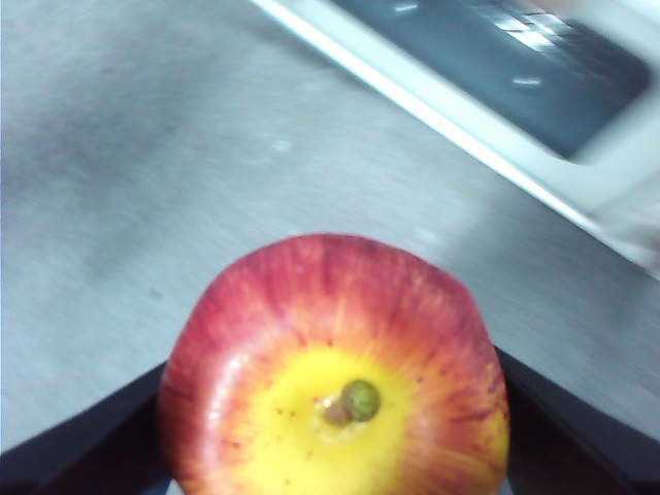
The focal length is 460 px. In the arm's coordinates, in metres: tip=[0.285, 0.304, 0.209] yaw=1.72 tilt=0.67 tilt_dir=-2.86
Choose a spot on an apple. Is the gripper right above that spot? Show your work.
Apple: at (335, 388)
Going straight down, the gripper lands at: (341, 357)
Gap right in the picture ≈ 0.003 m
Gap up in the picture ≈ -0.008 m
Picture right, in the arm's axes = (cos(yaw), sin(yaw)) = (cos(1.72), sin(1.72)) = (-0.149, 0.989)
Picture up, in the arm's axes = (-sin(yaw), cos(yaw)) = (-0.989, -0.149)
Move = gap right × picture right + gap up × picture up = 0.003 × (-0.149, 0.989) + (-0.008) × (-0.989, -0.149) = (0.007, 0.004) m
New position = tip + move = (0.285, 0.304) + (0.007, 0.004) = (0.292, 0.308) m
Length of the move = √(0.007² + 0.004²) = 0.008 m
Lined up (within 0.02 m)? 0.008 < 0.02, so yes
